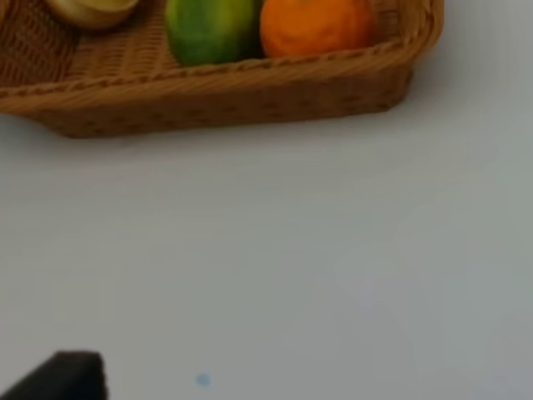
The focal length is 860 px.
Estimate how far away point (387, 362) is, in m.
0.433
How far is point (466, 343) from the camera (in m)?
0.434
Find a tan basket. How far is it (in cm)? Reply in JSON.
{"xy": [82, 83], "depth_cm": 51.4}
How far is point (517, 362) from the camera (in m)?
0.423
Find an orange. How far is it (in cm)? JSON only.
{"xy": [318, 12], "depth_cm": 52.5}
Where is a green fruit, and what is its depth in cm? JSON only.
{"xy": [212, 10], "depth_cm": 54.0}
